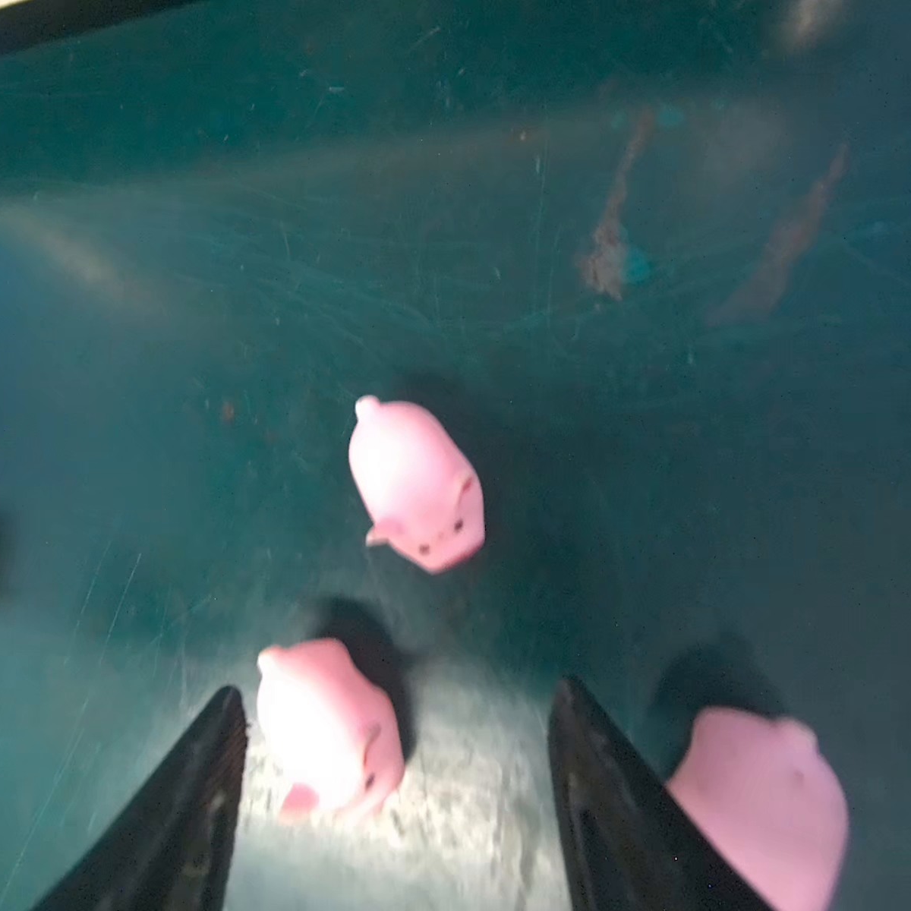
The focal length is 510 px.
### With the pink pig at pixel (x=413, y=472) as the reference, is the corner pig at pixel (x=757, y=789) to its left or right in the image?
1. right
2. left
1. right

### vertically in the picture, does the pink pig at pixel (x=413, y=472) go down or up to reach the corner pig at pixel (x=757, y=789)?
1. down
2. up
1. down

### Would the gripper fingertips undershoot the pink pig at pixel (x=413, y=472) given a forward move of 4 cm?
1. No
2. Yes
2. Yes

